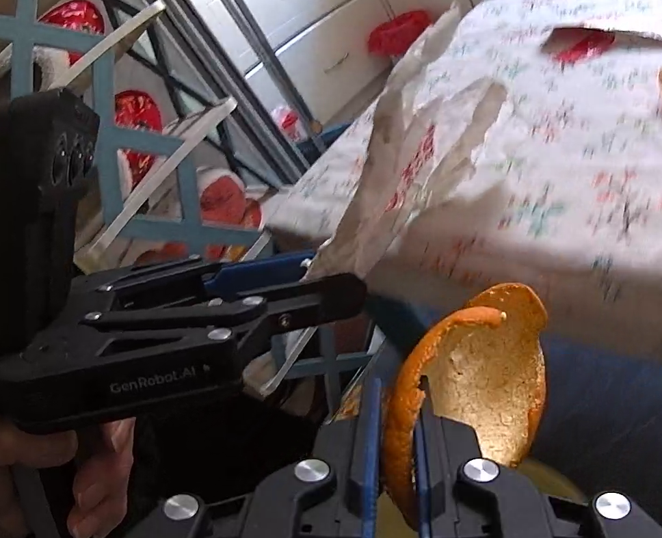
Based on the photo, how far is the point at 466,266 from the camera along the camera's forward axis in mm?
216

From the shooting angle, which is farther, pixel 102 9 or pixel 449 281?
pixel 102 9

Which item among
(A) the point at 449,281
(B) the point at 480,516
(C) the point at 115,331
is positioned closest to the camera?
(B) the point at 480,516

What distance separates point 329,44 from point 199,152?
3.325 ft

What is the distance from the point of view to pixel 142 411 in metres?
0.11

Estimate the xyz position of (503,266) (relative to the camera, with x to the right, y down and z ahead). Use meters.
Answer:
(0.087, -0.001, 0.200)

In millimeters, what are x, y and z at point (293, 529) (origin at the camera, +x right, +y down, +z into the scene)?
(-8, 43, 60)

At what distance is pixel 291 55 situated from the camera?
1.30m

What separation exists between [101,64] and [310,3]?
119.9 centimetres

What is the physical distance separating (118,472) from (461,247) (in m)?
0.20

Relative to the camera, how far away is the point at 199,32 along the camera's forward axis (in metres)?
0.62

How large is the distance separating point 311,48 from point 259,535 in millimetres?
1529

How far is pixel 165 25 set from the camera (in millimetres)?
583

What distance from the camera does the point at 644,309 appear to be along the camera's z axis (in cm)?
14.7

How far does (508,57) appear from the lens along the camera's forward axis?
1.190ft

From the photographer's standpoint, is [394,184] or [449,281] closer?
[394,184]

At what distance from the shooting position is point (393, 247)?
0.834 ft
